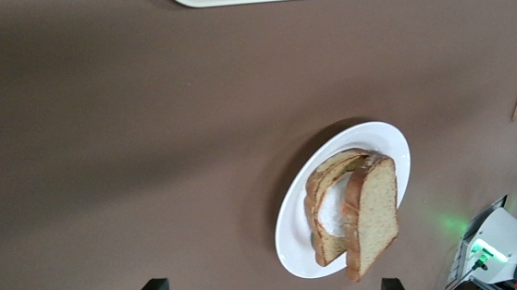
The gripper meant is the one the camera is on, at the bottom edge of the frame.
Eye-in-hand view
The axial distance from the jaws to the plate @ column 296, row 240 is 27.5 cm.
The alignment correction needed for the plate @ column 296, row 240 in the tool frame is 0.6 cm right and 7.3 cm down.
